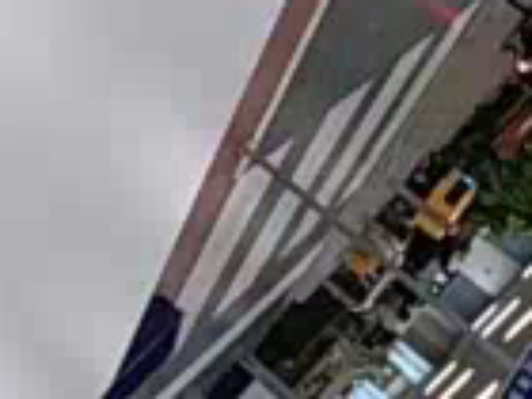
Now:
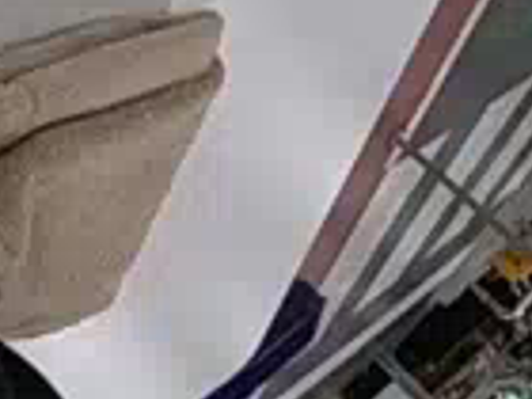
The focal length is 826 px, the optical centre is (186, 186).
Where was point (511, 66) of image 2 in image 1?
[347, 73]
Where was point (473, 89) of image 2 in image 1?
[313, 96]
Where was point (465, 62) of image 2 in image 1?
[304, 72]
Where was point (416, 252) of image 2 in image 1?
[269, 254]
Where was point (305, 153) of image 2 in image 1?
[149, 196]
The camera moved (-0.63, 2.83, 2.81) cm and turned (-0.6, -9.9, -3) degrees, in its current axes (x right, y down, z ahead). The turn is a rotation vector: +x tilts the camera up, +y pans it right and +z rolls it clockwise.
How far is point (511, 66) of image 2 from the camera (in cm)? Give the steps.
Same point in image 1: (347, 73)
Lens distortion: small
Corrected for the turn = (347, 73) rotated by (0.6, 9.9, 3) degrees = (509, 71)
Disparity in y = 71 - 66 = 5 px, too small to triangulate
Estimated depth ≈ 418.1 cm
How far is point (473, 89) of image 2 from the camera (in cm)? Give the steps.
Same point in image 1: (313, 96)
Lens distortion: small
Corrected for the turn = (313, 96) rotated by (0.6, 9.9, 3) degrees = (470, 94)
Disparity in y = 94 - 89 = 5 px, too small to triangulate
Estimated depth ≈ 397.8 cm
